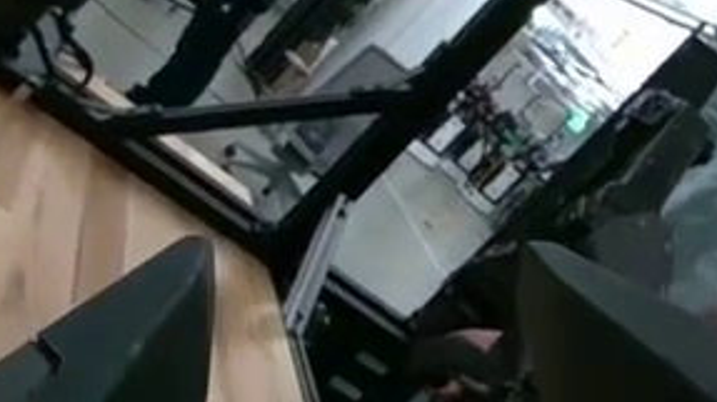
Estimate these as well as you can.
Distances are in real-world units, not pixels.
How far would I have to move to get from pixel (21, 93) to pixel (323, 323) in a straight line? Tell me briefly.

As the crow flies, pixel (21, 93) to pixel (323, 323) is 40.8 cm.

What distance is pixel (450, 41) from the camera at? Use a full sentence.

Relative to the camera, pixel (450, 41) sits at a depth of 81.6 cm.

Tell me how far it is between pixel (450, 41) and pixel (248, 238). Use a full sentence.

Pixel (248, 238) lies at a distance from pixel (450, 41) of about 29.4 cm.

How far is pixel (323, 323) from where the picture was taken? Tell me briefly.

Looking through the camera, pixel (323, 323) is about 91.8 cm away.

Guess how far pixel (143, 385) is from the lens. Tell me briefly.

The z-distance from the camera to pixel (143, 385) is 7.3 cm.

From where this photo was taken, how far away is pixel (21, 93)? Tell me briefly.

Along the camera's viewing axis, pixel (21, 93) is 71.9 cm out.

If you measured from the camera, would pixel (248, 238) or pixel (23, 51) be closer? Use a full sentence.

Between pixel (248, 238) and pixel (23, 51), the one more in the foreground is pixel (23, 51).

